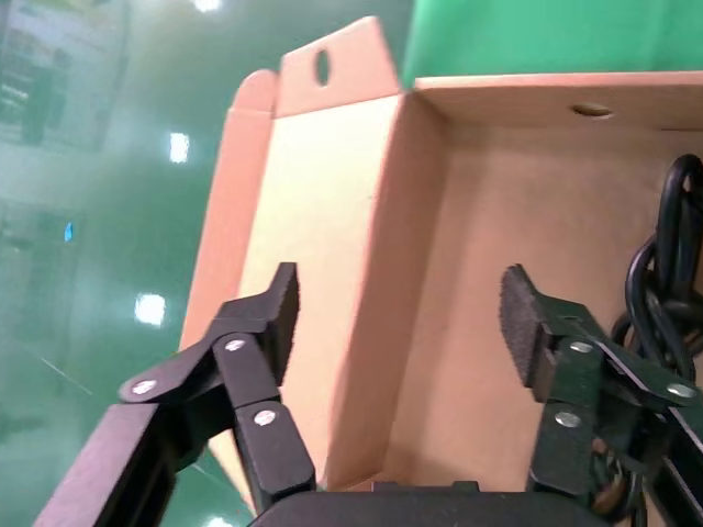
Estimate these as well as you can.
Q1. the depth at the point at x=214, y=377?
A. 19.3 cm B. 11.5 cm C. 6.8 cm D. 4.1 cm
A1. B

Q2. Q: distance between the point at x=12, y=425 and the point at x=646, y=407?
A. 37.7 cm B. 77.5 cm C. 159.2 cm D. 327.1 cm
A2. B

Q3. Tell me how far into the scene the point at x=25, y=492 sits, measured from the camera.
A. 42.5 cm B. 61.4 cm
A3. B

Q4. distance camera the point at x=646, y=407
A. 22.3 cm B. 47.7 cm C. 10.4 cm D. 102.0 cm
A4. C

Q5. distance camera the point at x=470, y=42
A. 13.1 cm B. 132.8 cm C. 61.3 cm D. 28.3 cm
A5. D

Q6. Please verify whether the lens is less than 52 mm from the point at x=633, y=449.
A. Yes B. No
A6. B

